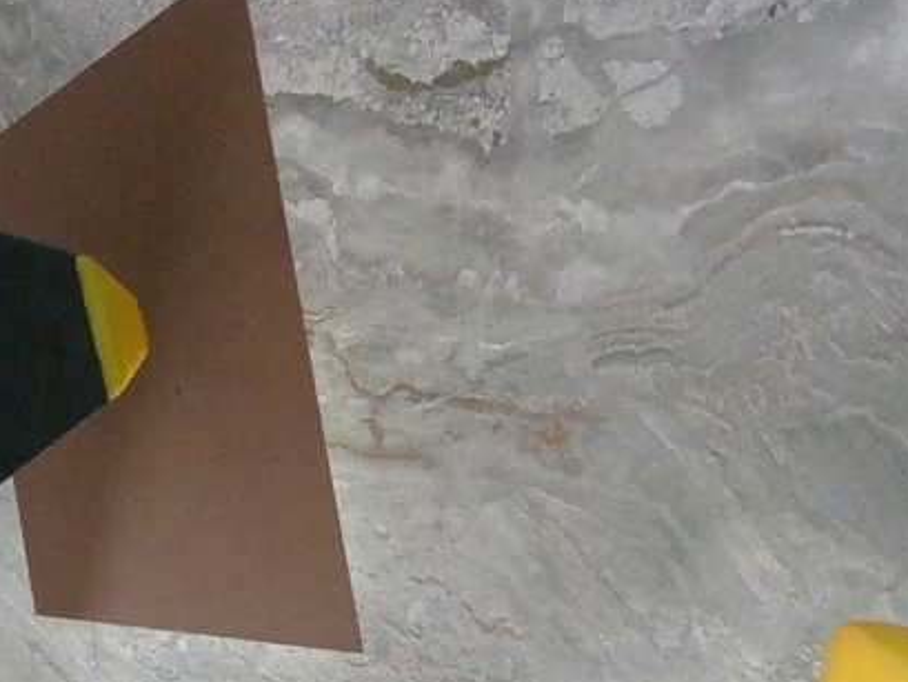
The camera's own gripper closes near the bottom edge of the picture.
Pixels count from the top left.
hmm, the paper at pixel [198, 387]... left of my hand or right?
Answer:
Left.
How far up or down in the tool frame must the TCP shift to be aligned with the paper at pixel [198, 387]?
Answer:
Down: 2.1 inches.
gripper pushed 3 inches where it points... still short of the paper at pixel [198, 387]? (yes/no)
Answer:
Yes.
